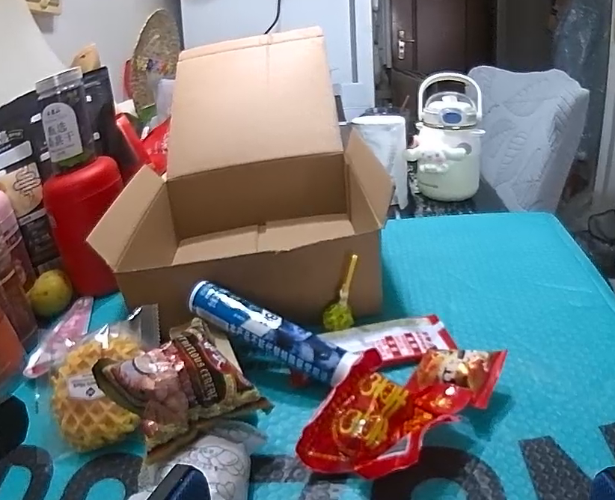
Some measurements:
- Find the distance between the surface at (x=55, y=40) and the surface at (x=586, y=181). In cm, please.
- 215.3cm
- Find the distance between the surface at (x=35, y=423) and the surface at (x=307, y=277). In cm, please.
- 28.3cm
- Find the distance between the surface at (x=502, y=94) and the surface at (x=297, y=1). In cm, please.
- 58.6cm
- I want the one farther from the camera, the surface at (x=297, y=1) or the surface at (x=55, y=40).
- the surface at (x=297, y=1)
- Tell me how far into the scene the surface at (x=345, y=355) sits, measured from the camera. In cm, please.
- 32.2cm
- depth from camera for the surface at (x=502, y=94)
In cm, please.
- 89.9cm
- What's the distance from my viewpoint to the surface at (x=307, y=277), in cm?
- 39.1cm
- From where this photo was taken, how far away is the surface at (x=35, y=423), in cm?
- 34.4cm
